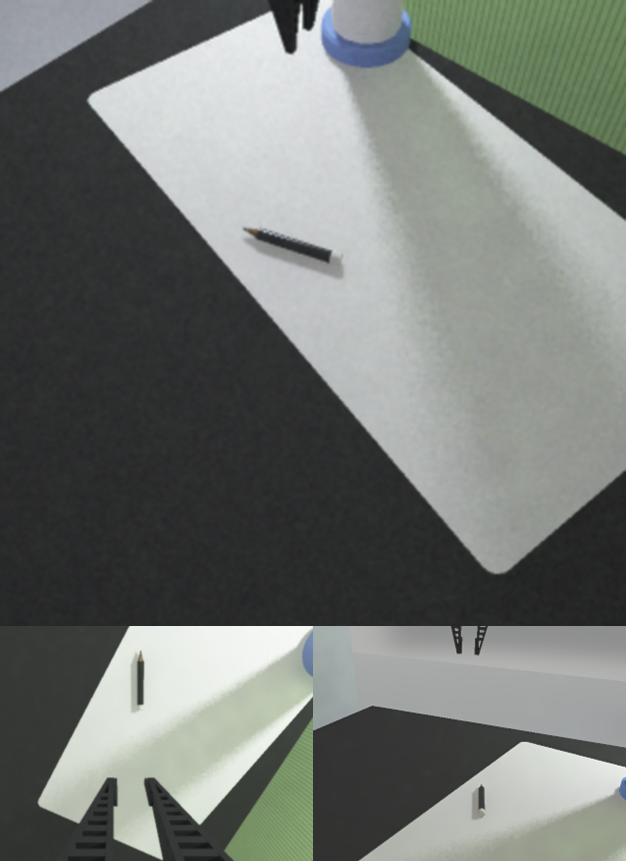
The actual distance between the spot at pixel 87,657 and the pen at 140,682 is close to 9 centimeters.
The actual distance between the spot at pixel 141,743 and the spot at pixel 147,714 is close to 5 centimeters.
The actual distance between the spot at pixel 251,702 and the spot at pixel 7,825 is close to 49 centimeters.
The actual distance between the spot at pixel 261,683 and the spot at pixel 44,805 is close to 42 centimeters.
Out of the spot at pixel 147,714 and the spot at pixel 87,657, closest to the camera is the spot at pixel 87,657.
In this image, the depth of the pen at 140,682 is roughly 32 centimeters.
